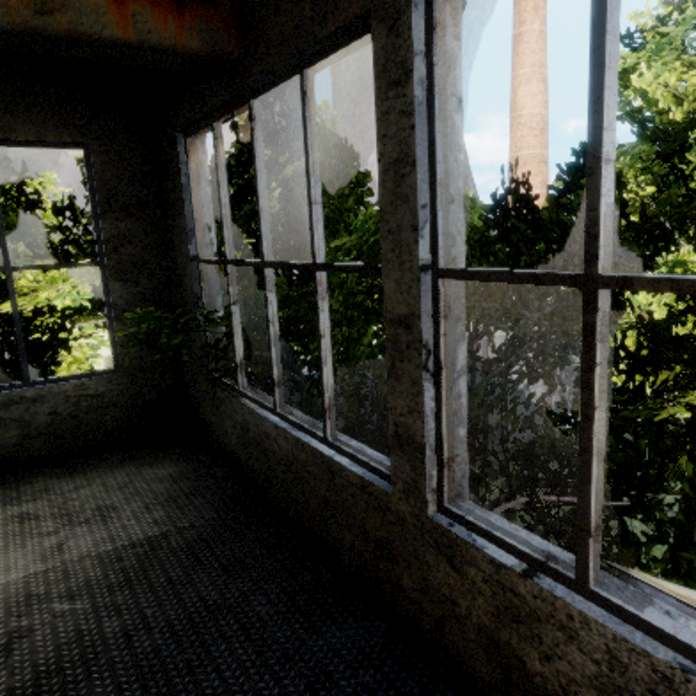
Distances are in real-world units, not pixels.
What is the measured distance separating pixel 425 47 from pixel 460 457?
2.11 metres

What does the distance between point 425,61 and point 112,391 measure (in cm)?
573

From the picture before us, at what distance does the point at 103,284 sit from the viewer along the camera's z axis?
22.7 feet

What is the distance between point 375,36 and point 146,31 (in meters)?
1.94

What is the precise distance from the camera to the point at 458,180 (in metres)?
2.87

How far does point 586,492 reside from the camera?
220 cm

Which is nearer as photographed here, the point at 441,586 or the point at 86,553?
the point at 441,586

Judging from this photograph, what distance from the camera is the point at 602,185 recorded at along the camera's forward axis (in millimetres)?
1957

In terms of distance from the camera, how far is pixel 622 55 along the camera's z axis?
942 centimetres

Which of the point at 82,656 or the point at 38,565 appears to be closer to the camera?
the point at 82,656

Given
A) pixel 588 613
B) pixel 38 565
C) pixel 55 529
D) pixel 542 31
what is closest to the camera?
pixel 588 613

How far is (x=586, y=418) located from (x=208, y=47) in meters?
3.70

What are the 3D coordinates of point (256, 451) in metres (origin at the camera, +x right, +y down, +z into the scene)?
(-0.83, 0.97, 5.38)

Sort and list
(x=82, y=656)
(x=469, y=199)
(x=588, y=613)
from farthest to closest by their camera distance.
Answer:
(x=469, y=199) → (x=82, y=656) → (x=588, y=613)

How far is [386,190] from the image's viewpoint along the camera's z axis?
298 centimetres

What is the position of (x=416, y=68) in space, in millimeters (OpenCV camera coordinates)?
(332, -1311, 2652)

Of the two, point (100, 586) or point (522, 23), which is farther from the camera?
point (522, 23)

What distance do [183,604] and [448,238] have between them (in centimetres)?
307

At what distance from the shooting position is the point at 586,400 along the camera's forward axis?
2139mm

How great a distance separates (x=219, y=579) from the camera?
168 inches

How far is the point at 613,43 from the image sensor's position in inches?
74.2

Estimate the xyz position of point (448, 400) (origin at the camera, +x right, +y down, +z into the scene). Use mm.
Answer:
(540, 277, 2957)

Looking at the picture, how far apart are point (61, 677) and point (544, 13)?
73.4 metres
